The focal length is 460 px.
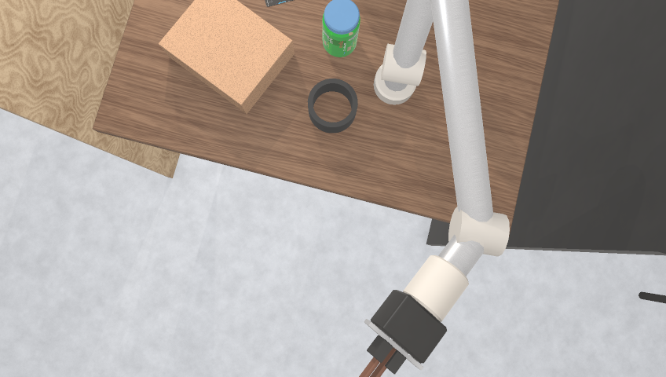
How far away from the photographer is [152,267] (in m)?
1.757

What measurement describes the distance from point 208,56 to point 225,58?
0.032 meters

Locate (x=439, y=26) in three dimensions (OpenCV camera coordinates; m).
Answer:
(0.140, -0.214, 0.607)

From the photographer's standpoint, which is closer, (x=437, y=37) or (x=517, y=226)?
(x=437, y=37)

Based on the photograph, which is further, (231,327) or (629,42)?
(231,327)

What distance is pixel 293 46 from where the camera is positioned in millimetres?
893

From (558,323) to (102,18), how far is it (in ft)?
5.945

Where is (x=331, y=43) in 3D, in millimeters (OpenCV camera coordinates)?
(-2, -274, 870)

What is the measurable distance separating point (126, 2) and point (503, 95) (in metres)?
0.937

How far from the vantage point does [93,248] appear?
1.761 meters

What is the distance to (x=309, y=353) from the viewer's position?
173.3cm

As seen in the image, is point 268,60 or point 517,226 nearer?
point 268,60

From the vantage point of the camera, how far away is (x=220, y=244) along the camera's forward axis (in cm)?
177.2

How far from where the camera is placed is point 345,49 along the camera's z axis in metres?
0.888

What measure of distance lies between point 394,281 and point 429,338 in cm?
117.4

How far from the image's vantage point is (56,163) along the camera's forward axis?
70.65 inches

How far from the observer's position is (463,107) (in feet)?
2.020

